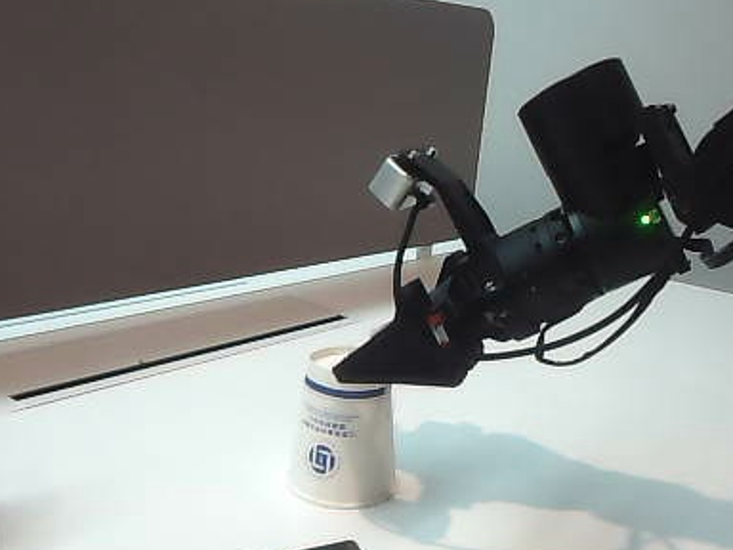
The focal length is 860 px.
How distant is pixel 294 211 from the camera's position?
1000mm

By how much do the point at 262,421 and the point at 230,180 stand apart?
0.342 m

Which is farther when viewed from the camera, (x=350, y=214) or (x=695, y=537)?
(x=350, y=214)

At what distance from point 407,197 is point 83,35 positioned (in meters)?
0.406

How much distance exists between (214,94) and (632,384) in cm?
49.1

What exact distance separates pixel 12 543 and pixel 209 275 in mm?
478

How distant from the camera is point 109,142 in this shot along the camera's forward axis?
2.624 feet

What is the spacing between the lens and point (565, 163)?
0.467 m

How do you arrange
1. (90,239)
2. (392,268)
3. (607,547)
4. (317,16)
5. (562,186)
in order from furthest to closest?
(392,268) > (317,16) > (90,239) > (607,547) > (562,186)

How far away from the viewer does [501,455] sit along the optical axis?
0.621 meters

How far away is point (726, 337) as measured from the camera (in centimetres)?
96.1

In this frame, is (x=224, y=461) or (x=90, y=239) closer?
(x=224, y=461)

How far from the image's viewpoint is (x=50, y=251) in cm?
78.1

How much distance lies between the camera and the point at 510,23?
4.261ft

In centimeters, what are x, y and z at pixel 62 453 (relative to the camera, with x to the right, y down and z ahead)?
(-20.4, 12.0, 57.9)

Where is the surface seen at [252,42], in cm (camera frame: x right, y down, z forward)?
(-11.5, -23.5, 89.6)

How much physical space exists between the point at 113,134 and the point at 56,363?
8.51 inches

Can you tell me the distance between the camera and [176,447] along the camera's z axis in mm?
597

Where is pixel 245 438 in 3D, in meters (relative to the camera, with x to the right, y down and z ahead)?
(-0.087, 0.118, 0.619)

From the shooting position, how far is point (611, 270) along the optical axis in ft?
1.535

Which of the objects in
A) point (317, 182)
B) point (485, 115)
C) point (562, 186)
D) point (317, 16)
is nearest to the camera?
point (562, 186)

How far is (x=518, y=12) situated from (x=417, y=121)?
0.970ft

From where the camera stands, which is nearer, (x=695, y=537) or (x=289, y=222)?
(x=695, y=537)
